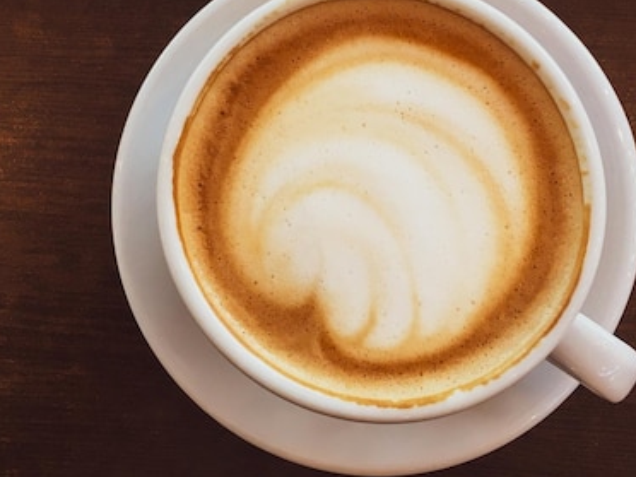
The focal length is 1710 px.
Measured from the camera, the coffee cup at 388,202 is 43.5 cm away.
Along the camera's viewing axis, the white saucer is 45.5 cm out.
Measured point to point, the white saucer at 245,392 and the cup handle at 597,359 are 9.4 cm apart.
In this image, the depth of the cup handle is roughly 43.0 cm.
